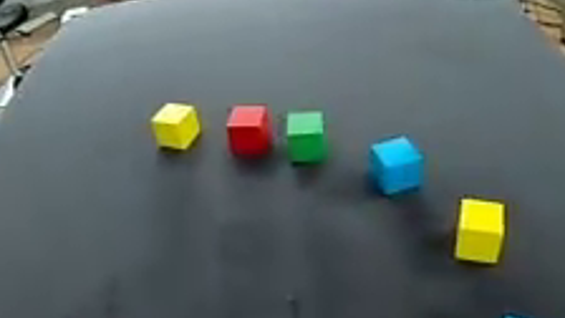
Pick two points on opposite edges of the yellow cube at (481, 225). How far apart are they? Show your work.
True span ~ 4.4 cm
Edge pixels: (477, 262), (485, 199)
Apparent span = sqrt((485 - 477)**2 + (262 - 199)**2) = 64 px
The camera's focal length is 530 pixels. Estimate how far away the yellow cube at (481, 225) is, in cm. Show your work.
Distance from the camera = focal length * true span / apparent span = 530 * 4.4 / 64 = 36.4 cm
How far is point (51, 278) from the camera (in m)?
0.388
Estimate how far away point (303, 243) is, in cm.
38.6
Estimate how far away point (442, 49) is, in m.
0.567
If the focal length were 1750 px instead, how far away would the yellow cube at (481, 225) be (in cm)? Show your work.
Distance from the camera = focal length * true span / apparent span = 1750 * 4.4 / 64 = 120.3 cm
